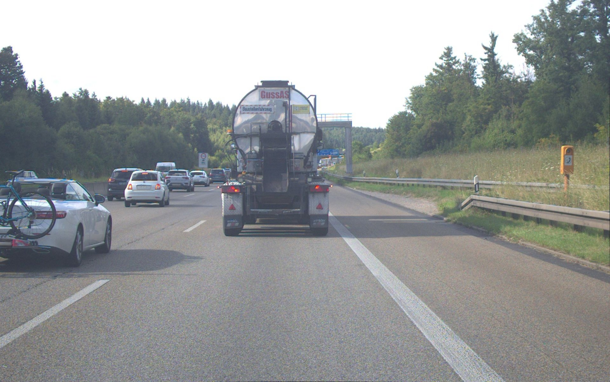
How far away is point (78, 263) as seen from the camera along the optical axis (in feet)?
54.4

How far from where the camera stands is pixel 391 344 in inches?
377

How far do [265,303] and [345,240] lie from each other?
11.0 meters

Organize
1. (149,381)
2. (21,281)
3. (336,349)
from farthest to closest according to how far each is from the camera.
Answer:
(21,281) > (336,349) > (149,381)

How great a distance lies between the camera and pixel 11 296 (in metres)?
13.1

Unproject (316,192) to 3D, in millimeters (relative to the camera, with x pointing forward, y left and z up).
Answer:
(28243, -344, -144)

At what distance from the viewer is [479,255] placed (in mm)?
19119

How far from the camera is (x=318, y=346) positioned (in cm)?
923

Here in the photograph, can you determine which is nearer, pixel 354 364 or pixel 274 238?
pixel 354 364

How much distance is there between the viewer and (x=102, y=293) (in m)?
13.5

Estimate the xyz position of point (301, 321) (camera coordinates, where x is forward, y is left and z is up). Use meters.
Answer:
(10.88, 0.01, -1.33)

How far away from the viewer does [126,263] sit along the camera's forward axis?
1773cm

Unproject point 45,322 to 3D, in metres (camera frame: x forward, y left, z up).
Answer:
(10.90, 2.57, -1.34)

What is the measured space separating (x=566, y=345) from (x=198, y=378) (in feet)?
11.1

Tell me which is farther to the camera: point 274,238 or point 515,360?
point 274,238

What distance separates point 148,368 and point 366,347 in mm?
2025

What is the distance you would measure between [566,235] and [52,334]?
42.5 ft

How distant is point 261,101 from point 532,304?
44.1 ft

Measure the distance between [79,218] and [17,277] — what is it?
1.49 meters

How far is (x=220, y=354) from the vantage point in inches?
357

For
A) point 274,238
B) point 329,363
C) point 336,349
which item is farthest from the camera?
point 274,238

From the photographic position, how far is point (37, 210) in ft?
51.0
